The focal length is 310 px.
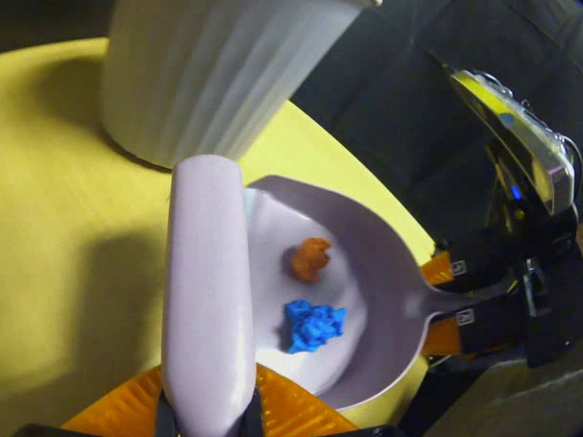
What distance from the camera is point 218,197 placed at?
0.134 meters

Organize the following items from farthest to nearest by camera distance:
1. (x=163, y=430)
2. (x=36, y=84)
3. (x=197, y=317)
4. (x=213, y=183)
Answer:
(x=36, y=84), (x=213, y=183), (x=197, y=317), (x=163, y=430)

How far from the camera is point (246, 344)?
0.334 feet

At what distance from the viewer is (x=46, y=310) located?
14.6 centimetres

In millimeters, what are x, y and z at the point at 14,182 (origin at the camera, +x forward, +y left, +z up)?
(165, 210, 36)

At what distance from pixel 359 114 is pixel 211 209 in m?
0.744

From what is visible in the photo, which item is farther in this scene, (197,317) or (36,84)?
(36,84)

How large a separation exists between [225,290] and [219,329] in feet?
0.057

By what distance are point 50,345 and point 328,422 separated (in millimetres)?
177

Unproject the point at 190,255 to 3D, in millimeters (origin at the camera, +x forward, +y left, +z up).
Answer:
(115, 39, -17)

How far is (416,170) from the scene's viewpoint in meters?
0.830

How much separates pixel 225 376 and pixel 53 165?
23.0cm

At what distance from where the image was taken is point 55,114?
8.44 inches

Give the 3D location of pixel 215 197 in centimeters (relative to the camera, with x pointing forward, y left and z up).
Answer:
(13.3, 3.3, 1.1)

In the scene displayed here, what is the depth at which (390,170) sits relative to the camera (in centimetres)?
86.7

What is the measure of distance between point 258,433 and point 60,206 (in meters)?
0.218

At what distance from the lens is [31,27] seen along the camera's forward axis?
213 mm

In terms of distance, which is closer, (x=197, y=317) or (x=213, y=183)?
(x=197, y=317)

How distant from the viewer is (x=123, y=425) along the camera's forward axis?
0.067 metres

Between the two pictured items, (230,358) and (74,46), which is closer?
(230,358)

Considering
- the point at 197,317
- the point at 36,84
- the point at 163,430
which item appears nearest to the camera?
the point at 163,430

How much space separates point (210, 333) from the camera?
0.098 metres
